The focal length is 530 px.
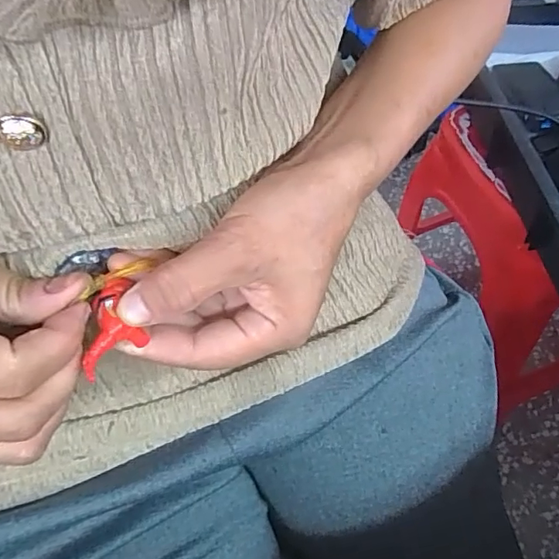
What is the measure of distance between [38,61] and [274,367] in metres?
0.180

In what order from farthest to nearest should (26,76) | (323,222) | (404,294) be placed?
1. (404,294)
2. (323,222)
3. (26,76)

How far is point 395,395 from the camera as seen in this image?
13.14 inches

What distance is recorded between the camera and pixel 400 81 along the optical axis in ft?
0.928

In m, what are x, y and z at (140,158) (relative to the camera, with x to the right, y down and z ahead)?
(-0.049, -0.045, 0.214)

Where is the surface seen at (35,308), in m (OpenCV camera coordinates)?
(-0.096, 0.012, 0.243)

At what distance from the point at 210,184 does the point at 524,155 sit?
39.5cm

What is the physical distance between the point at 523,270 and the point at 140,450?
1.520 ft

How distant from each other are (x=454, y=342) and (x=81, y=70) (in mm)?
287

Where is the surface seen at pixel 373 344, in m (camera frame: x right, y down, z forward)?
(0.062, 0.041, 0.328)

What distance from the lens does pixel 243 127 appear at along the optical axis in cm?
22.5

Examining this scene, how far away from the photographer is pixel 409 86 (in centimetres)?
28.1

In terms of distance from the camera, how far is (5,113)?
0.655 ft

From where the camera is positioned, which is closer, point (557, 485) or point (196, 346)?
point (196, 346)

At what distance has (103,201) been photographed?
22.6 cm

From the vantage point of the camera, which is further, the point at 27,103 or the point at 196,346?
the point at 196,346

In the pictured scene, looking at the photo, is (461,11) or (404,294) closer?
(461,11)

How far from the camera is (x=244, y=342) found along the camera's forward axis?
0.246 m

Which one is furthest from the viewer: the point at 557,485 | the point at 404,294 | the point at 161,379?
the point at 557,485

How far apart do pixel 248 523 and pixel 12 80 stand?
0.267m

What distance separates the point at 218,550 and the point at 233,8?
0.277 meters

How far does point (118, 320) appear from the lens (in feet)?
0.807

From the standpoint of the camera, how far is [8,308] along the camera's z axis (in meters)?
0.242
